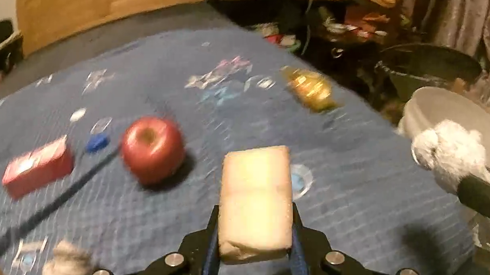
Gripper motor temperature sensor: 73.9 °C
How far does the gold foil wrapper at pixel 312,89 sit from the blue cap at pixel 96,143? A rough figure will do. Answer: 343 mm
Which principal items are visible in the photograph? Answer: Apple, pale block, gold wrapped item, red box, patterned blue cloth
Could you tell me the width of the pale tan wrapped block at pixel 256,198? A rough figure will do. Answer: 32 mm
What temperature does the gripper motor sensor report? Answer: 73.9 °C
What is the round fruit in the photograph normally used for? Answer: Eating
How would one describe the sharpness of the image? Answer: The image is somewhat soft and grainy, with blur in places.
